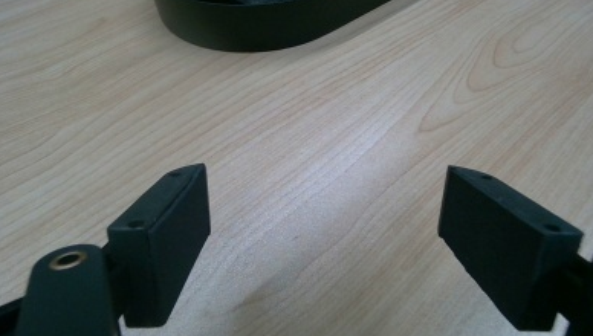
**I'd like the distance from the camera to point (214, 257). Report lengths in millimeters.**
Around 131 millimeters.

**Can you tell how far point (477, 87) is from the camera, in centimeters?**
I'd estimate 18.6 centimeters.

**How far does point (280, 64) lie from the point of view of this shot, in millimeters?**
Looks like 202 millimeters.

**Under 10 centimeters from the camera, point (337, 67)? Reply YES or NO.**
NO.

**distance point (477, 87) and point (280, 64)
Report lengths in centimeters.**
roughly 11.4 centimeters

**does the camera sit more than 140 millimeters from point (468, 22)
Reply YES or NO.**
YES.

